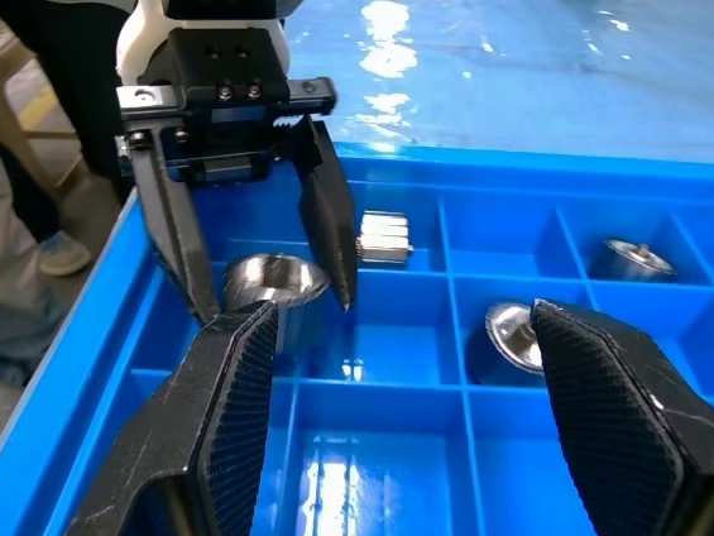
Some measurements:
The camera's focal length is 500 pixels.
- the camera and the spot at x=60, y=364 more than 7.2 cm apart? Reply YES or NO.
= YES
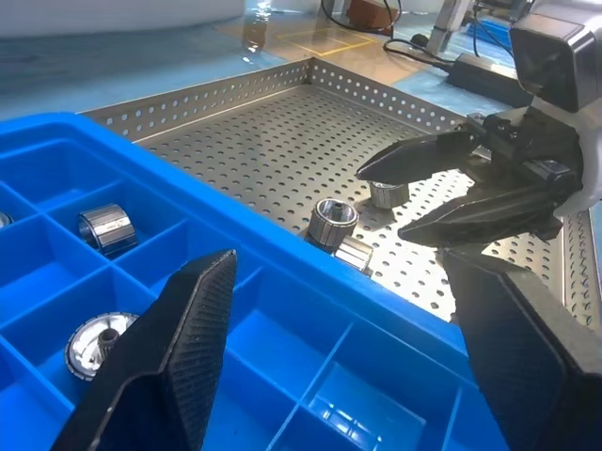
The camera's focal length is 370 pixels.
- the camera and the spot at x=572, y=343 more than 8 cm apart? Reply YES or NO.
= NO
